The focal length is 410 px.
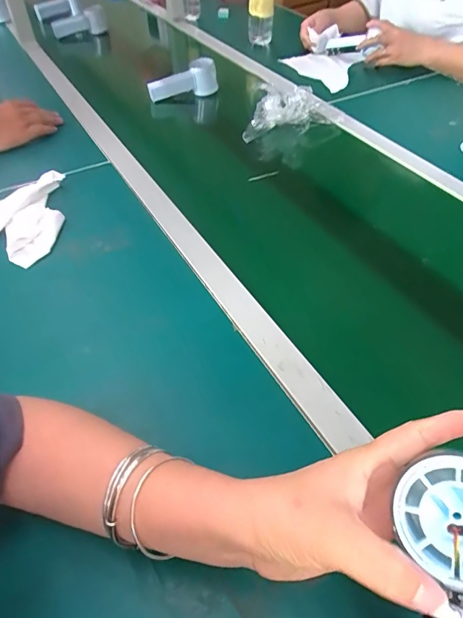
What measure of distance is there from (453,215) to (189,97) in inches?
27.51

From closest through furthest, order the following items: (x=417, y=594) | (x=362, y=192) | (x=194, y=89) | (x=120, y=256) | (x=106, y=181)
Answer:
(x=417, y=594) < (x=120, y=256) < (x=106, y=181) < (x=194, y=89) < (x=362, y=192)

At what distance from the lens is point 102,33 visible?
122.3 cm

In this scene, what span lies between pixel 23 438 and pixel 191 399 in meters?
0.295

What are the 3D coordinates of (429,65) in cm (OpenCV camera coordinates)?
(47.2, -58.1, 98.0)

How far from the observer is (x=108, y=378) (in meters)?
0.560

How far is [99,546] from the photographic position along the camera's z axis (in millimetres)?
314

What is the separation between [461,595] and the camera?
0.188 metres

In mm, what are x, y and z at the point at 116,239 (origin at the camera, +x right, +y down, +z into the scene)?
(-160, -97, 572)

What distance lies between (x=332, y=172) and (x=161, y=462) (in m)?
0.828

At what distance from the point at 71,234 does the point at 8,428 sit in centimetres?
34.7

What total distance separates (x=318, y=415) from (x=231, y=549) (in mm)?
206

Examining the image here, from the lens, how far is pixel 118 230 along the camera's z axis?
58.7 cm

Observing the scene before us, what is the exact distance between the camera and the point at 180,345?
0.567 meters

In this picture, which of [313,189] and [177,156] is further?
[177,156]

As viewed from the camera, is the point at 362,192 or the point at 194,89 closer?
the point at 194,89

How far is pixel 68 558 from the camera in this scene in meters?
0.307

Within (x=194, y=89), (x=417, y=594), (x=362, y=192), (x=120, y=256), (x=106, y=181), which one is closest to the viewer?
(x=417, y=594)

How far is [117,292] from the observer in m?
0.544

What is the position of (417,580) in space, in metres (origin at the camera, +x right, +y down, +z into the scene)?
(0.085, 0.123, 0.186)

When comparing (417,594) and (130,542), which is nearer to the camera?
(417,594)

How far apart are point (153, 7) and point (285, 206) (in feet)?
3.153

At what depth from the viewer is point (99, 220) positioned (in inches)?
23.55
